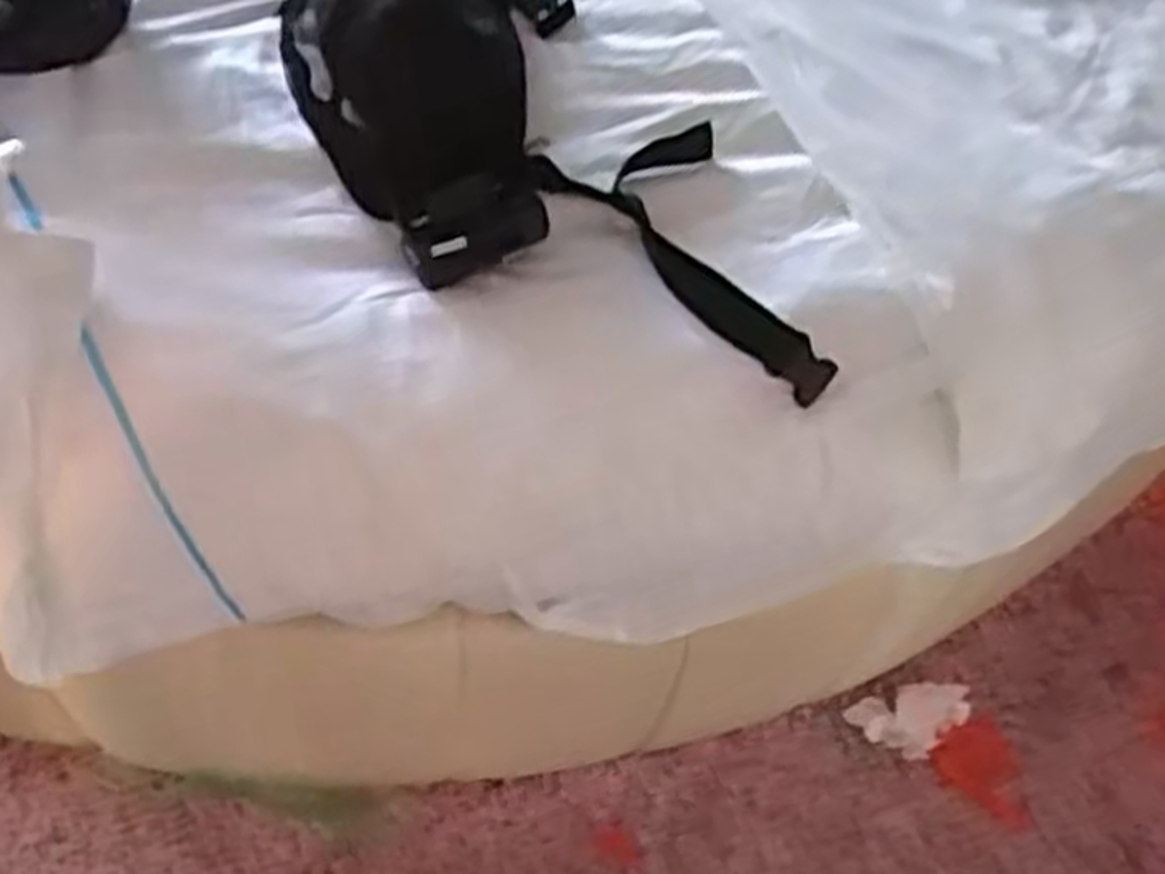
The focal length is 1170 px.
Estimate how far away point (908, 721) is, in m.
1.236
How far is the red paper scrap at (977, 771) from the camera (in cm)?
124.1
